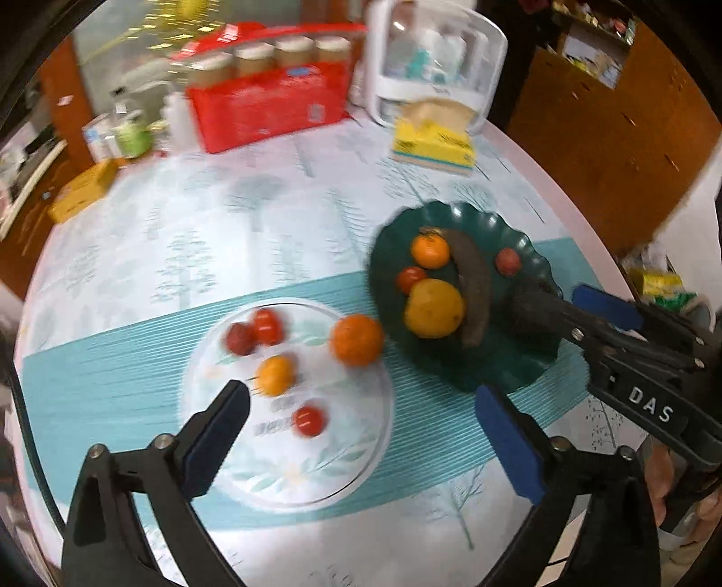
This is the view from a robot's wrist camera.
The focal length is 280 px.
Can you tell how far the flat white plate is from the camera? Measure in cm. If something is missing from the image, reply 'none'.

20.4 centimeters.

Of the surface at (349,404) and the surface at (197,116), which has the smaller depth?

The surface at (349,404).

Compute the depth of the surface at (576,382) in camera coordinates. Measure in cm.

24.8 centimeters.

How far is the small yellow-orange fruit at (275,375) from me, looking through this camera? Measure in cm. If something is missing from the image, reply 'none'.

21.3 centimeters.

